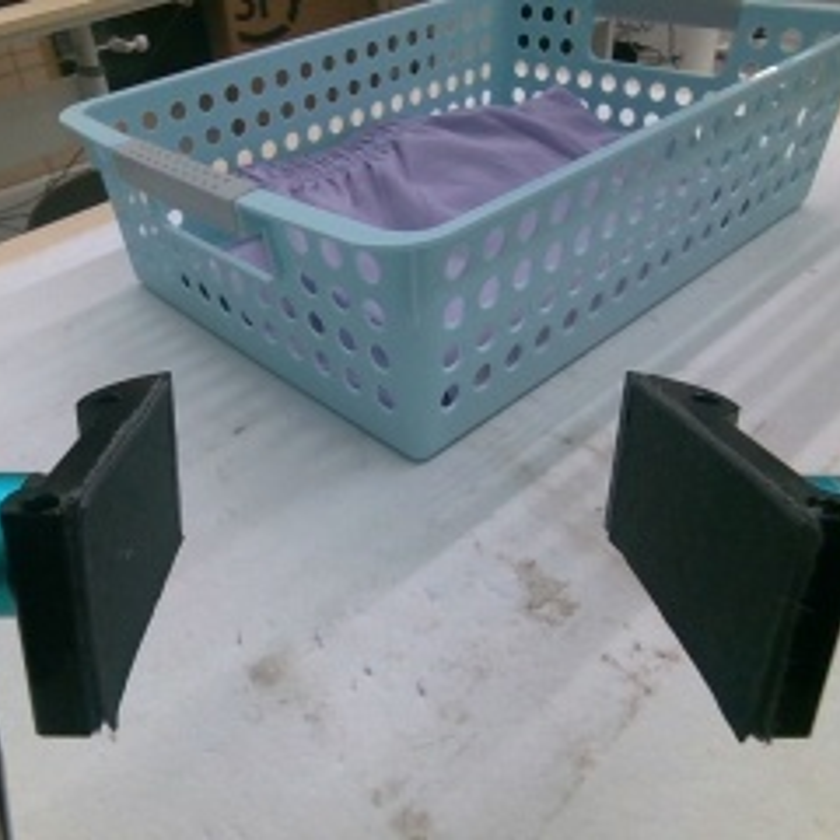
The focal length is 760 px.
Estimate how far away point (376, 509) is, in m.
0.235
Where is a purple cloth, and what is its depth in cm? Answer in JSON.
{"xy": [463, 159], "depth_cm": 36.1}
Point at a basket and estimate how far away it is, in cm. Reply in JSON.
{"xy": [463, 330], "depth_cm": 22.5}
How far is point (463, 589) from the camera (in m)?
0.209
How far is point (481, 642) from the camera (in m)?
0.195
